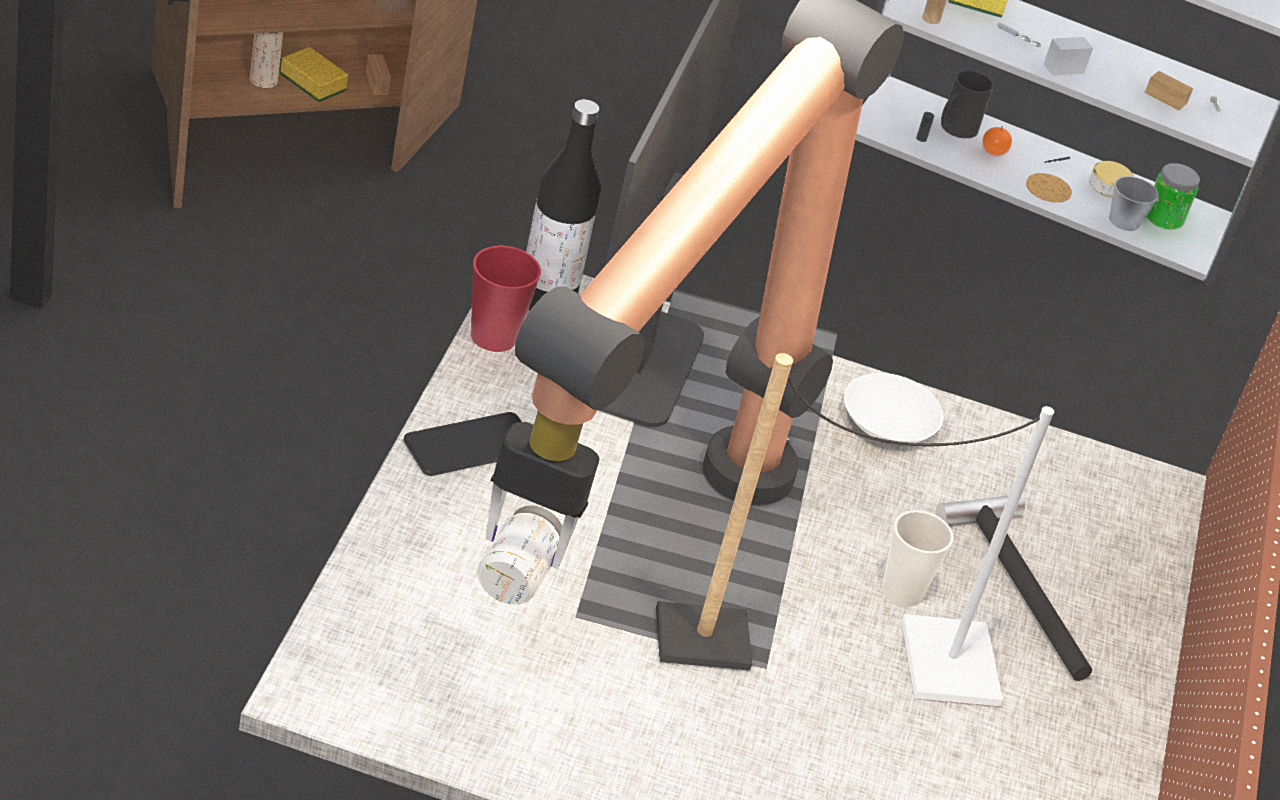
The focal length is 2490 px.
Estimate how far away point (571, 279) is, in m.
3.16
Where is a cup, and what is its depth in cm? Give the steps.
Pixel: (501, 295)
Edge pixels: (503, 351), (507, 246)
Apparent size = sqrt((507 - 503)**2 + (351 - 246)**2) = 105 px
True size ~ 13.2 cm
Depth = focal length * true size / apparent size = 2490 * 13.2 / 105 = 313.0 cm
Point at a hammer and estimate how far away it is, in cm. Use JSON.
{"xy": [1020, 575], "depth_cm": 295.1}
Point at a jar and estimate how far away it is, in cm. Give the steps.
Pixel: (520, 555)
Edge pixels: (495, 598), (547, 510)
Apparent size = sqrt((547 - 495)**2 + (598 - 510)**2) = 102 px
True size ~ 11.0 cm
Depth = focal length * true size / apparent size = 2490 * 11.0 / 102 = 268.5 cm
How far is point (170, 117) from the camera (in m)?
4.52
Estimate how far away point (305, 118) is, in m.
4.70
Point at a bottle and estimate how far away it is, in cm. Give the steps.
Pixel: (566, 207)
Edge pixels: (536, 200), (595, 212)
Apparent size = sqrt((595 - 536)**2 + (212 - 200)**2) = 60 px
True size ~ 7.4 cm
Depth = focal length * true size / apparent size = 2490 * 7.4 / 60 = 307.1 cm
